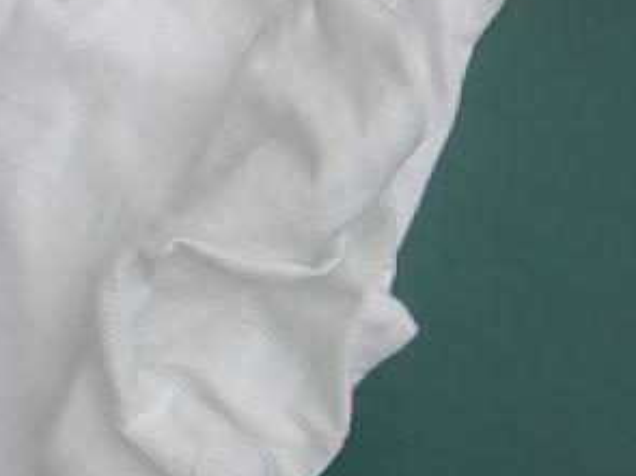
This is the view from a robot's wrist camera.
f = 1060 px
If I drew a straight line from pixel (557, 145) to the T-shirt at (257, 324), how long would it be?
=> Around 4.2 inches.
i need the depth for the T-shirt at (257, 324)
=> Around 11.7 inches.
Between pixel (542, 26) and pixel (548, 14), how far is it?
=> Around 0.2 inches.
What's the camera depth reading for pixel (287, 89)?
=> Around 11.8 inches.
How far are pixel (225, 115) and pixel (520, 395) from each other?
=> Around 4.7 inches.
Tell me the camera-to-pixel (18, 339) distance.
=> Around 11.9 inches.
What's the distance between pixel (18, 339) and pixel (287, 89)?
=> Around 4.0 inches.
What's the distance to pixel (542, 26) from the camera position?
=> Around 12.8 inches.
